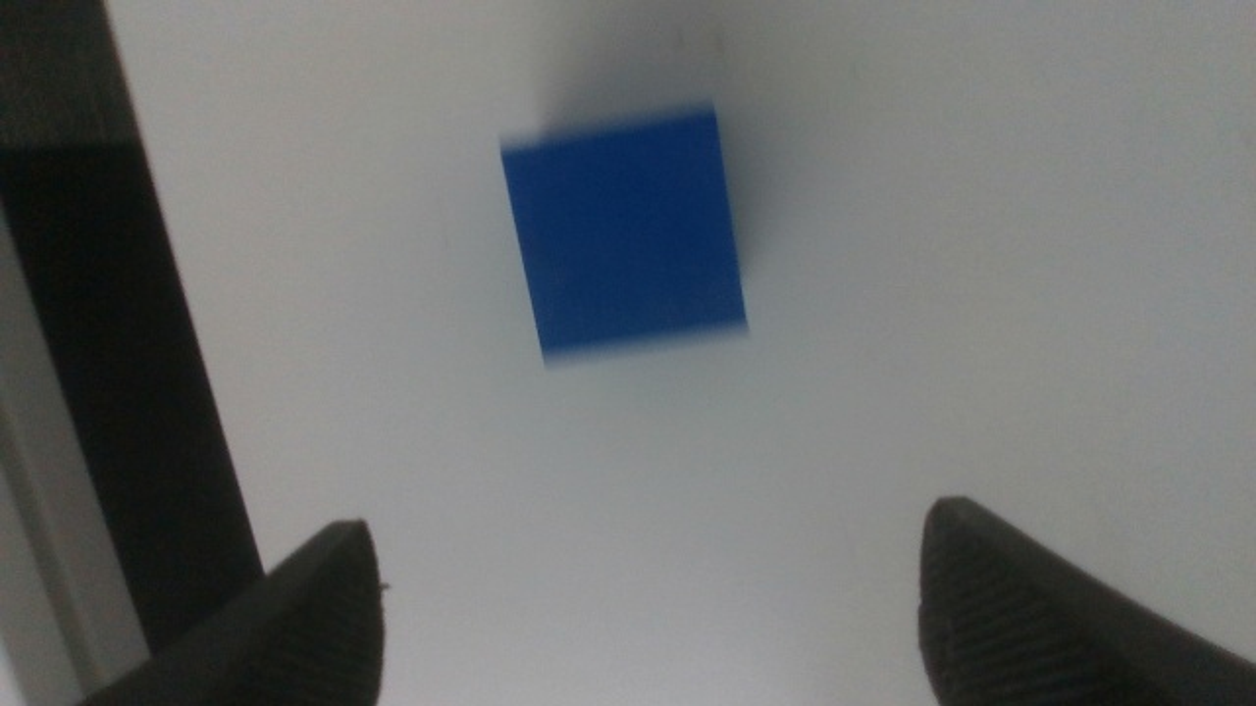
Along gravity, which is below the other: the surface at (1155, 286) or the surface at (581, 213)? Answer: the surface at (1155, 286)
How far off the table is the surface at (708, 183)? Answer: ~5.1 cm
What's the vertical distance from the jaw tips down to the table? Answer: ~14.1 cm
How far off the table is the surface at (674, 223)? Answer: ~5.1 cm
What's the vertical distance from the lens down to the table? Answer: ~25.0 cm
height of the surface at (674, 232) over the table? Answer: ~5.1 cm
